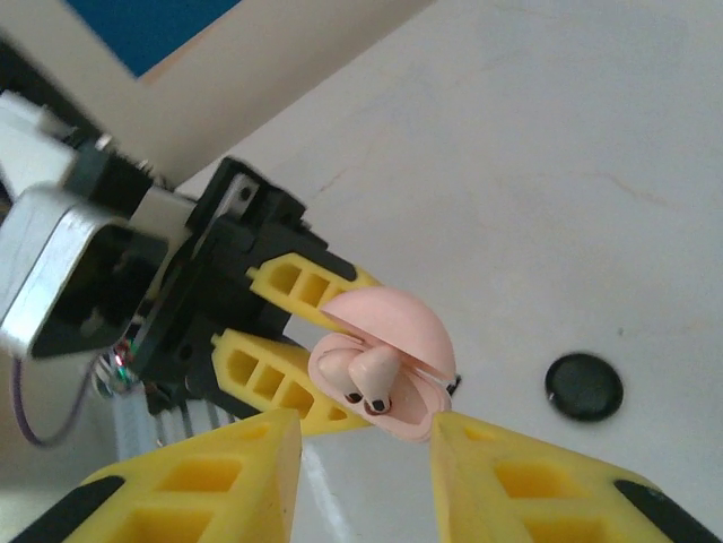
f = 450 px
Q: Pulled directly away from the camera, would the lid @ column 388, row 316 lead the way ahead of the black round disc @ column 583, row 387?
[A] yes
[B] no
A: B
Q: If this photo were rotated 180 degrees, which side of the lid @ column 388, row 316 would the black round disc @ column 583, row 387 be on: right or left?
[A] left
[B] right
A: A
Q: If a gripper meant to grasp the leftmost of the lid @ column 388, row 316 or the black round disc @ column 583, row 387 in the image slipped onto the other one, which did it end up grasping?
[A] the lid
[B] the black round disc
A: B
